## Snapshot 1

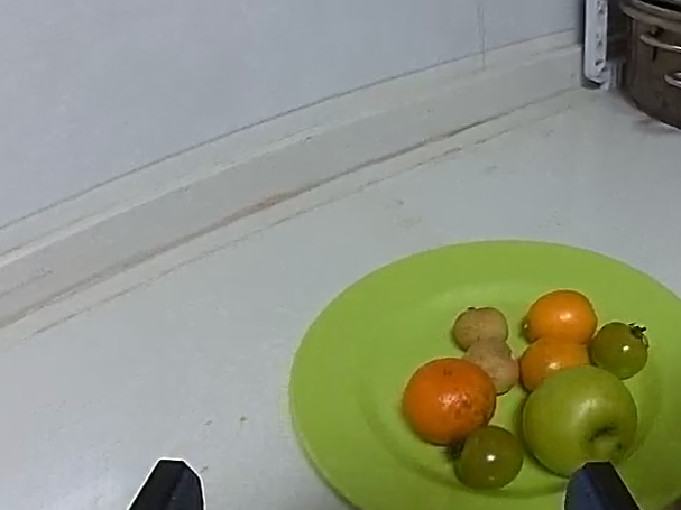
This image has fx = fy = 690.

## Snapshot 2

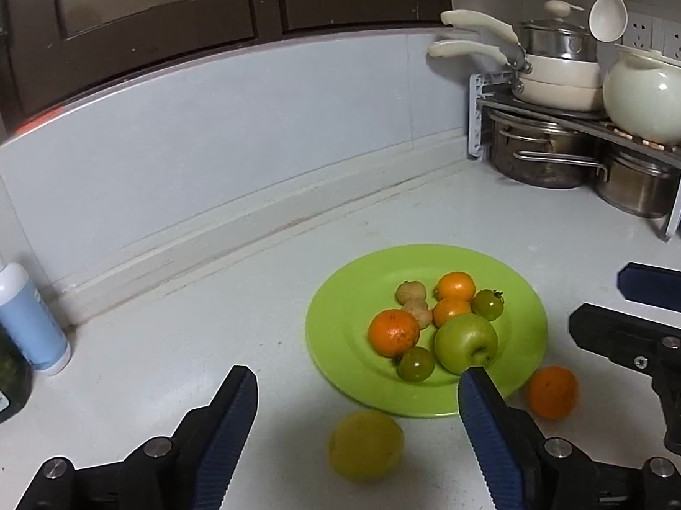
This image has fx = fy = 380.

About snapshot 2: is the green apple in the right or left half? right
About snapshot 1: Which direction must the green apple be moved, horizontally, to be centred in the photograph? left
